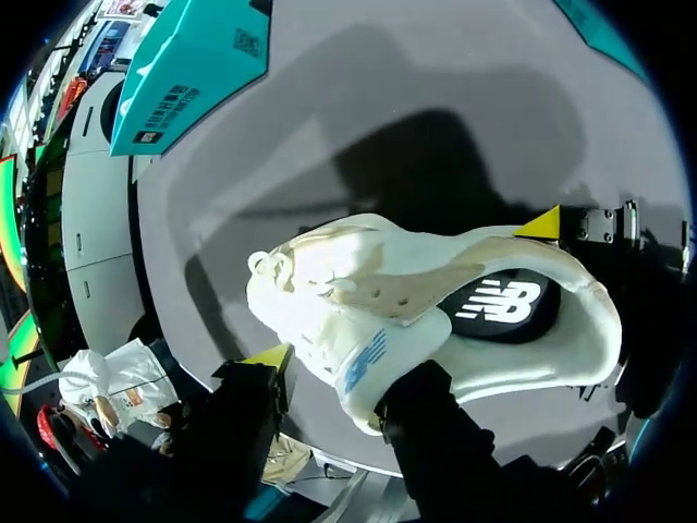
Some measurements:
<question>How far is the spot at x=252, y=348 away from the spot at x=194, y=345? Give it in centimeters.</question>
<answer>27.1 centimeters.</answer>
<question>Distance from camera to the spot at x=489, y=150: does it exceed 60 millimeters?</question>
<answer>Yes.</answer>
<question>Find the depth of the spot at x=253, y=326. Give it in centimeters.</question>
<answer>30.8 centimeters.</answer>
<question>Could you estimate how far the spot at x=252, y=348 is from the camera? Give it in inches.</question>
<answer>12.8 inches.</answer>
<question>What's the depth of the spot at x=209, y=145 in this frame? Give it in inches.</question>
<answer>11.0 inches.</answer>
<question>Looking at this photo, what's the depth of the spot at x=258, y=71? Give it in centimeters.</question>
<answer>20.2 centimeters.</answer>
